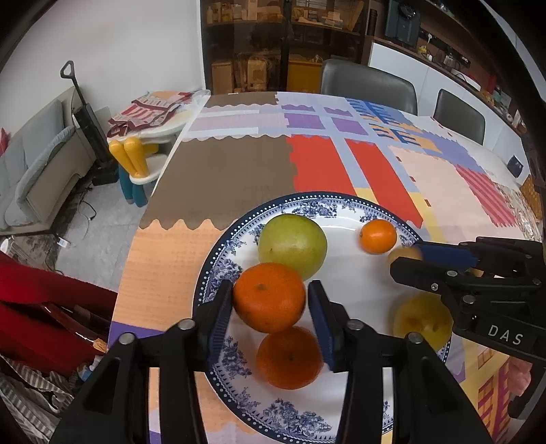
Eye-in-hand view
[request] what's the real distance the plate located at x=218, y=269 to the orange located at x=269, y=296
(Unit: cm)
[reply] About 6.9 centimeters.
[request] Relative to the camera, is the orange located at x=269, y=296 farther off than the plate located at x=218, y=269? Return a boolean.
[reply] False
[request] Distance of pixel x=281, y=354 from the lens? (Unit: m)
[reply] About 0.099 meters.
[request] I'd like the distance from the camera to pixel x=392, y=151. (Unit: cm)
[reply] About 29.9 centimeters.
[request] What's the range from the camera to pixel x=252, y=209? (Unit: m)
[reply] About 0.205 meters.
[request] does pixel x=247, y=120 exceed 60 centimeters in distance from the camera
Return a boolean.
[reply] False
